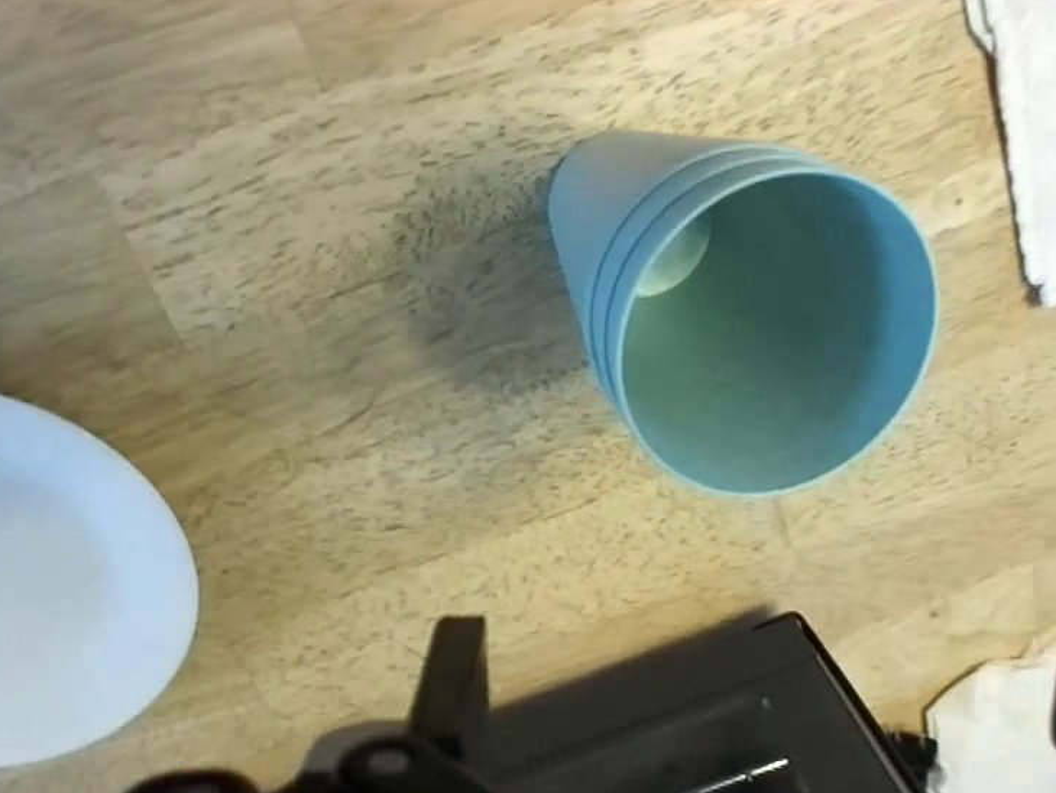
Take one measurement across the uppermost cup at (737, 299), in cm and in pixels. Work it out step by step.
True size: about 9.3 cm
Opposite edges: (720, 493), (752, 143)
Size in the image = sqrt((752 - 720)^2 + (493 - 143)^2) = 351 px
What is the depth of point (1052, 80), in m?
0.42
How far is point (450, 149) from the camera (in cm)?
38.3
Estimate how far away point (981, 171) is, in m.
0.44
